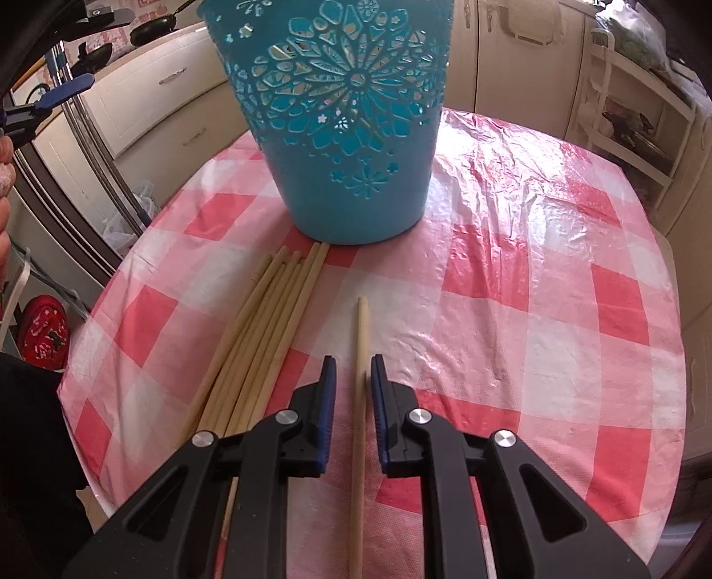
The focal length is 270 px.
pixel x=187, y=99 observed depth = 76.3 cm
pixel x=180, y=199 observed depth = 23.6 cm
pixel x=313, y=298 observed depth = 15.5 cm
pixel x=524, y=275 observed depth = 14.5 cm
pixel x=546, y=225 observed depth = 16.3 cm
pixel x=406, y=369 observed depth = 12.7 cm
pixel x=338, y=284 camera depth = 15.8 cm
